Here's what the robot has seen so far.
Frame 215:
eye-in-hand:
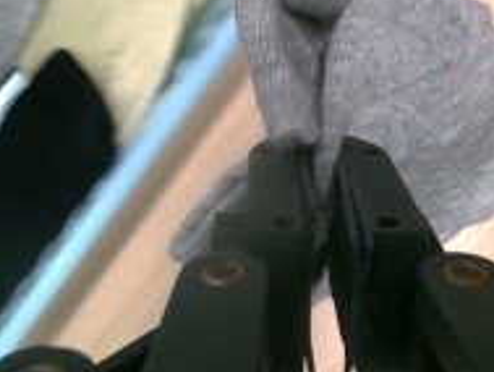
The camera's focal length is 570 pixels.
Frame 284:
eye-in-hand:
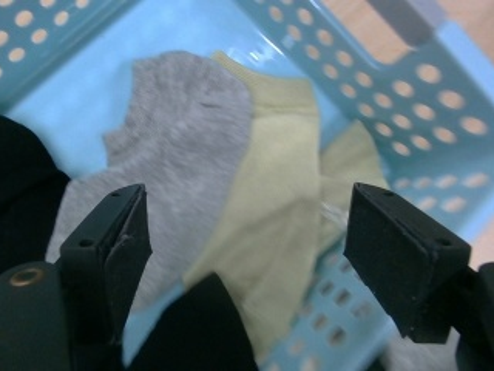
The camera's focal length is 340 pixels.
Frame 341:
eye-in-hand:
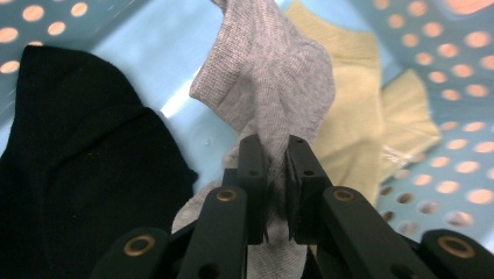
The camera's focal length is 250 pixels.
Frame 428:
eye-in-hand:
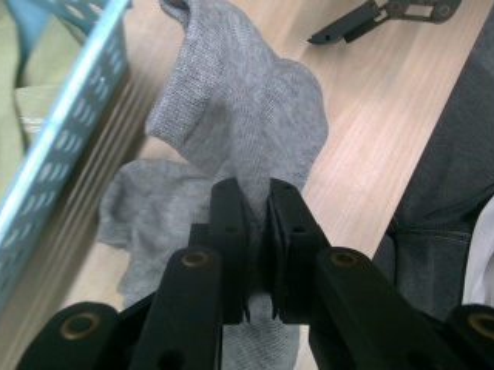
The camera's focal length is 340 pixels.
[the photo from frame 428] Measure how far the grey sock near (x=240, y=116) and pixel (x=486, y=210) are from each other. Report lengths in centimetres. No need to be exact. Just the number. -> 33
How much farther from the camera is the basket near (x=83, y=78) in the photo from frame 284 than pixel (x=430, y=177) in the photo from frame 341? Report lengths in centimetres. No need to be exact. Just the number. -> 4
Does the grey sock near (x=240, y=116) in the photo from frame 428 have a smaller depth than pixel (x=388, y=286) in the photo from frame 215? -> no
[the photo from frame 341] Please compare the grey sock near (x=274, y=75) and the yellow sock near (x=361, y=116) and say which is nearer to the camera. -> grey sock
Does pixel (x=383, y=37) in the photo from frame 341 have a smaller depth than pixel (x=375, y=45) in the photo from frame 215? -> no
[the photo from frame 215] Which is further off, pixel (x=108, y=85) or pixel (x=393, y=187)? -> pixel (x=108, y=85)
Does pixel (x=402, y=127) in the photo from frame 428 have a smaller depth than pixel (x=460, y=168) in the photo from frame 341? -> no
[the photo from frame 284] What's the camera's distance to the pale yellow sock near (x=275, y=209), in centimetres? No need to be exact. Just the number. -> 19
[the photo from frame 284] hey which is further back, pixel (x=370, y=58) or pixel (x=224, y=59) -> pixel (x=224, y=59)
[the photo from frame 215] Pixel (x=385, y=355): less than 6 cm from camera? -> no
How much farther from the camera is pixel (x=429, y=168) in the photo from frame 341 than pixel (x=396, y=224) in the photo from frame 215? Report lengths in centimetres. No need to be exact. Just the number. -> 7
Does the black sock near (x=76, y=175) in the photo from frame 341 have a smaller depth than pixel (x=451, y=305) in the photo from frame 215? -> no
